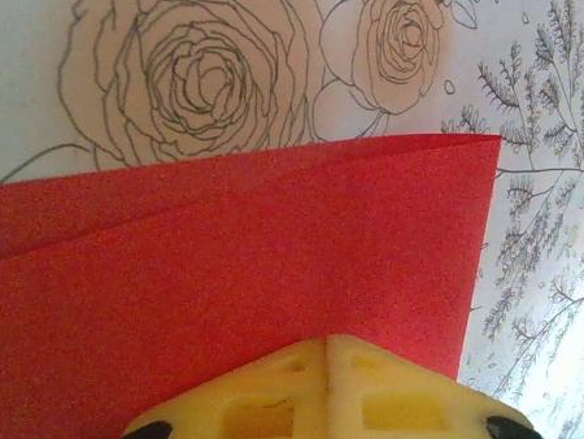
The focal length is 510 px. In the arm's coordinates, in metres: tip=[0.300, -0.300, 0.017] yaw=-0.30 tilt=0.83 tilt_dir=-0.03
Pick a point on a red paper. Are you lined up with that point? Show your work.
Red paper: pixel (38, 350)
Spot straight below the gripper: (317, 358)
Error right in the picture ≈ -0.044 m
Error up in the picture ≈ 0.022 m
Picture right, in the arm's axes = (cos(yaw), sin(yaw)) = (cos(-0.30), sin(-0.30)) = (0.955, -0.296)
Picture up, in the arm's axes = (-sin(yaw), cos(yaw)) = (0.296, 0.955)
Move = error right × picture right + error up × picture up = -0.044 × (0.955, -0.296) + 0.022 × (0.296, 0.955) = (-0.036, 0.034) m
New position = tip + move = (0.300, -0.300) + (-0.036, 0.034) = (0.264, -0.266) m
Length of the move = √((-0.036)² + 0.034²) = 0.050 m
Lined up (within 0.02 m)? 0.050 ≥ 0.02, so no
